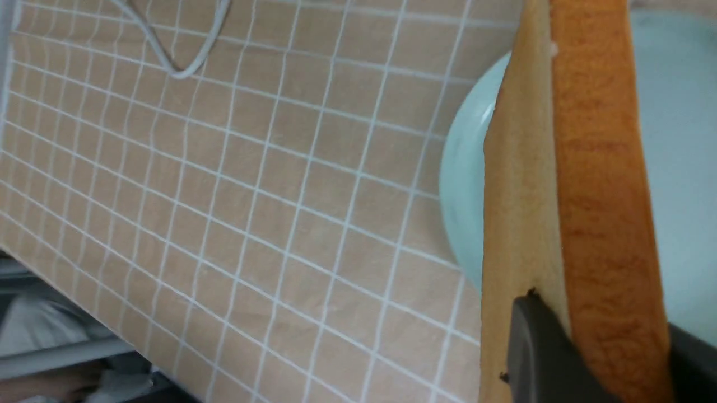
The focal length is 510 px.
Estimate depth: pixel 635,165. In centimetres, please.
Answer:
I'd say 8.2 cm.
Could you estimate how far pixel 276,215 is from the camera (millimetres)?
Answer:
Depth: 417 mm.
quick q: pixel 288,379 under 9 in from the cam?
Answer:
No
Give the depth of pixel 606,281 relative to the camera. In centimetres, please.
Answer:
The camera is 7.8 cm from pixel 606,281.
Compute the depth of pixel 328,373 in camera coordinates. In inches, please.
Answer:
About 14.8 in.
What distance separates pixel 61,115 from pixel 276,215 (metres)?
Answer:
About 0.388 m apart.
